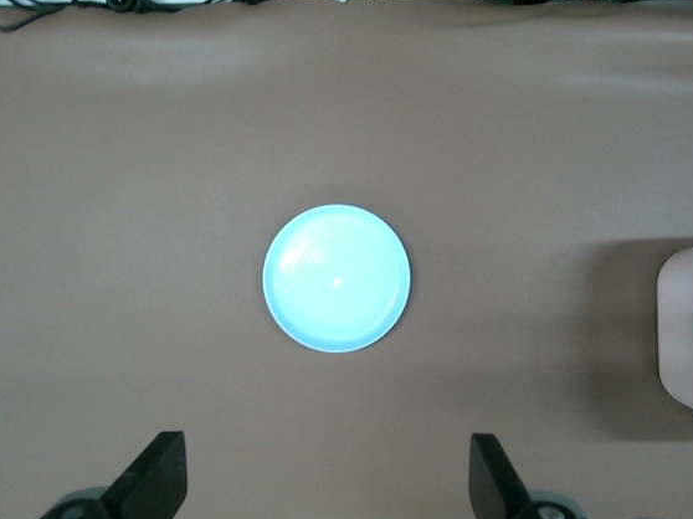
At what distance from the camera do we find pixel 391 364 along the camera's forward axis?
24.23 inches

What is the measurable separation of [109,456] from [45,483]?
9.6 cm

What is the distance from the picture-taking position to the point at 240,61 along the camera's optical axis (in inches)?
25.41

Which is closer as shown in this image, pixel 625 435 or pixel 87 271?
pixel 625 435

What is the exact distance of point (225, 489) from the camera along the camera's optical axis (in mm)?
621

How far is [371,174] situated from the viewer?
628mm

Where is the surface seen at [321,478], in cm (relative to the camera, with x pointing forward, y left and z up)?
(61.4, 3.3, -28.5)

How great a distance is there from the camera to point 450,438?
0.61 meters

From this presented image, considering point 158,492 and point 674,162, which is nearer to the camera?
point 158,492

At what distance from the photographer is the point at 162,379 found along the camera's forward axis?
632mm

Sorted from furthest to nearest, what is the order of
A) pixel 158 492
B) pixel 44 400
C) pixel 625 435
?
pixel 44 400 > pixel 625 435 > pixel 158 492

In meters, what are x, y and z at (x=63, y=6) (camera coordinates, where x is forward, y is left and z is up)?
(0.663, 0.378, 0.338)

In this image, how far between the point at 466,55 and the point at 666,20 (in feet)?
0.85

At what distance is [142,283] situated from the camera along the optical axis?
2.097 feet

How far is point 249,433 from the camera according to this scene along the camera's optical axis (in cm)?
62.2

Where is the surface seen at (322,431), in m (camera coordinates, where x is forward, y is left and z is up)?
(0.617, 0.031, -0.223)

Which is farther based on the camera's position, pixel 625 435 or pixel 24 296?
pixel 24 296

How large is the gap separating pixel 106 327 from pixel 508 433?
1.787 ft

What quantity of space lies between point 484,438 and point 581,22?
654 mm

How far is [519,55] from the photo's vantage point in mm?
624

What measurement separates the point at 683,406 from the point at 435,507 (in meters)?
0.34

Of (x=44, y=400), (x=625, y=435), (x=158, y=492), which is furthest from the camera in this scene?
(x=44, y=400)

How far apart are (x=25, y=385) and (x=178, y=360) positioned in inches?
8.33
